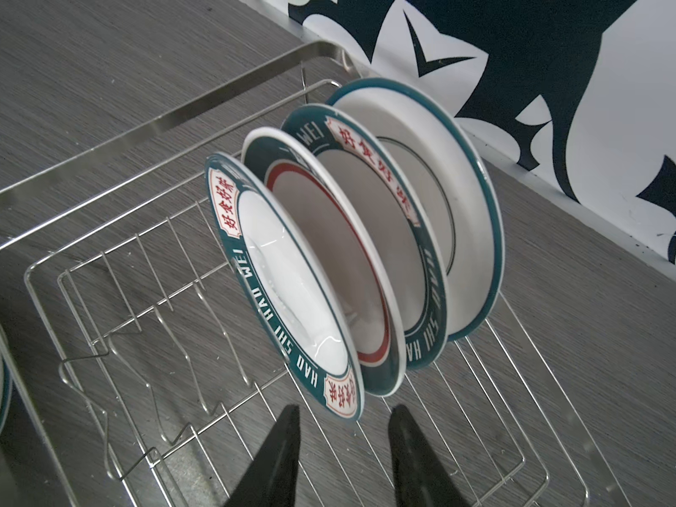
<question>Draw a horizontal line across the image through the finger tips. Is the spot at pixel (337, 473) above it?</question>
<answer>Nope.</answer>
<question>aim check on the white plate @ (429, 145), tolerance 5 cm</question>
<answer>Nope.</answer>
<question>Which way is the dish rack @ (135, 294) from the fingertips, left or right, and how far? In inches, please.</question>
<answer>Left by 8.0 in.</answer>
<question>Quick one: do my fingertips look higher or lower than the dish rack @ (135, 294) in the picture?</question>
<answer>Lower.</answer>
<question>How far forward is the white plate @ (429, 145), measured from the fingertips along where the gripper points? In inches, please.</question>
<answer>3.9 in.</answer>
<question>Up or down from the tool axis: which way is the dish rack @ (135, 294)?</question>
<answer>Down.</answer>
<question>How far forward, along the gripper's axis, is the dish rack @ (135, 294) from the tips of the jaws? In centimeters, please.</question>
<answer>17.2 cm.</answer>
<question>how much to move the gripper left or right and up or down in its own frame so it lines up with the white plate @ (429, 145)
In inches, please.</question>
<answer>Right by 1.8 in / up by 2.7 in.</answer>
